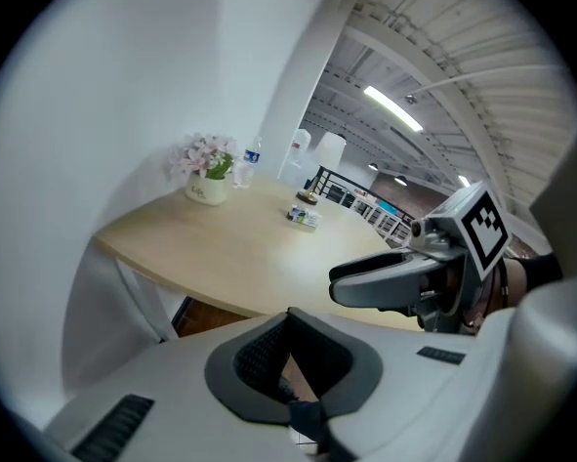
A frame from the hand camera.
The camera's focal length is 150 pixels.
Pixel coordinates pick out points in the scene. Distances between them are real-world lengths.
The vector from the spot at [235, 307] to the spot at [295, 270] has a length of 15.1 centimeters.
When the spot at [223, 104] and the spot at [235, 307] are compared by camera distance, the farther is the spot at [223, 104].
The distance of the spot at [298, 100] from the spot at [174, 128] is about 120.6 centimeters.
